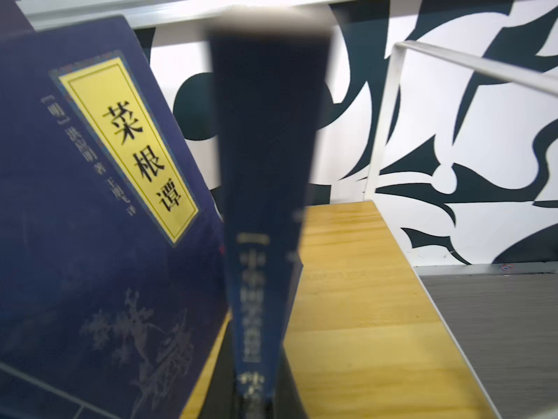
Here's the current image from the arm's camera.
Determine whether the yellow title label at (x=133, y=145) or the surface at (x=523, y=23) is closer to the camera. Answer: the yellow title label at (x=133, y=145)
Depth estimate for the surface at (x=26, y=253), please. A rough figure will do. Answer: 79 millimeters
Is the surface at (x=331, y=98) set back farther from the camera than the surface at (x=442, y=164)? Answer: no
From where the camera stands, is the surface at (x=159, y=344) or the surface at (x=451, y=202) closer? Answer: the surface at (x=159, y=344)
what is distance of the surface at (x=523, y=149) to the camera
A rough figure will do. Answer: 359 millimeters
